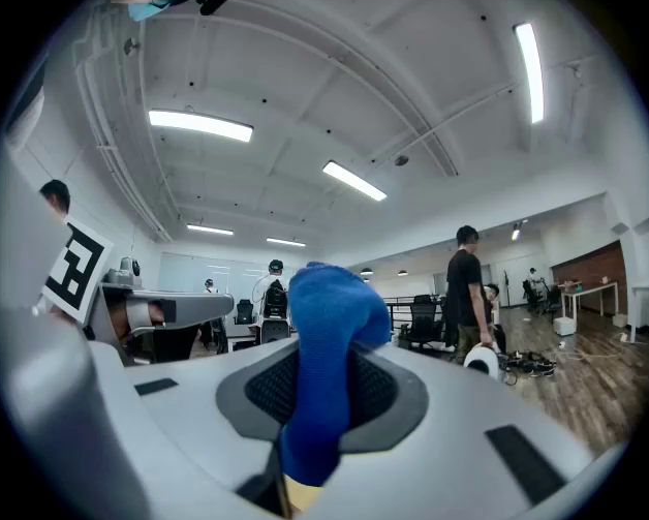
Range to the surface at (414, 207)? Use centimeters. 315.2 cm.
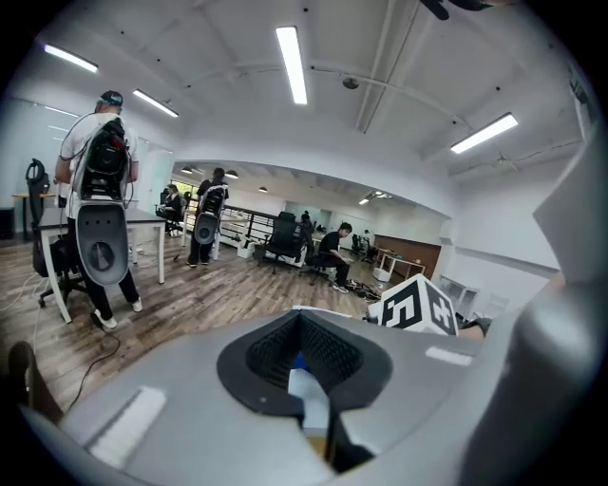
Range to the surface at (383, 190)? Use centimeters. 280.8 cm.
